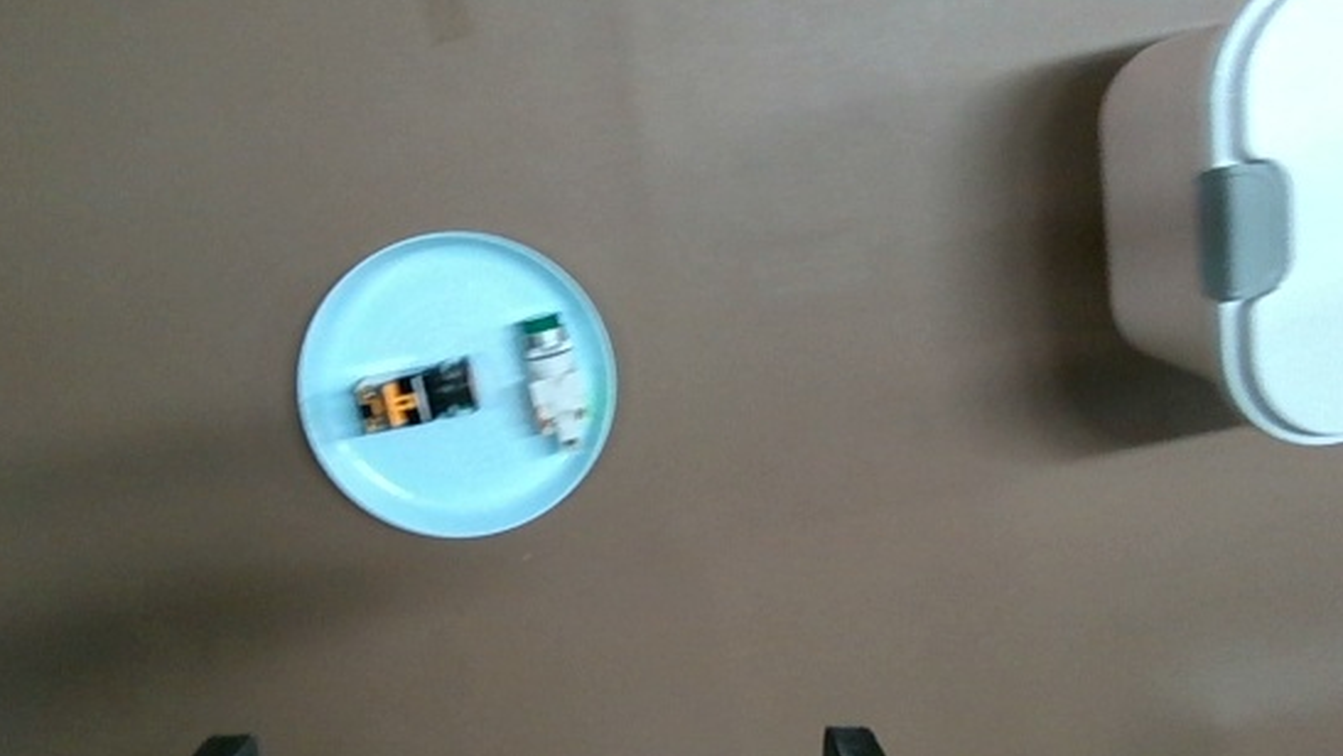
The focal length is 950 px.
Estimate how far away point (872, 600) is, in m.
0.638
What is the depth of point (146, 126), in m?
0.535
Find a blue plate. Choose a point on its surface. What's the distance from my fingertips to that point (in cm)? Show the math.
Where the fingertips would meet: at (550, 750), depth ≈ 16.4 cm
Blue plate: at (440, 295), depth ≈ 56.7 cm
Ahead = object depth − fingertip depth = 56.7 − 16.4 = 40.3 cm
Right of the fingertips ≈ -9.0 cm
Down from the fingertips ≈ -11.9 cm
Distance = √(ahead² + right² + down²) = √(40.3² + (-9.0)² + (-11.9)²) = 43.0 cm
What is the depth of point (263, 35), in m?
0.532
